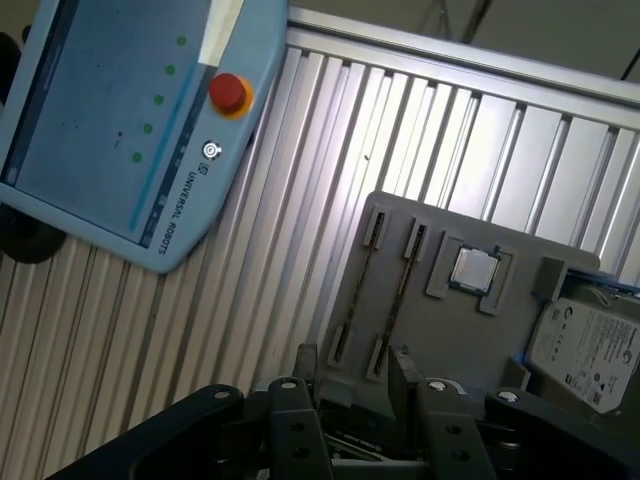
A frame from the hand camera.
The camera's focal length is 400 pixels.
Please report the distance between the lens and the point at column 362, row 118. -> 35.5cm.
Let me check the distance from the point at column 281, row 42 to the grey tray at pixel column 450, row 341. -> 29.8cm.
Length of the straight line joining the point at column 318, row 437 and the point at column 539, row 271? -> 31.2cm.
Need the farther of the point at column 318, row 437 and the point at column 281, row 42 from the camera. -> The point at column 281, row 42.
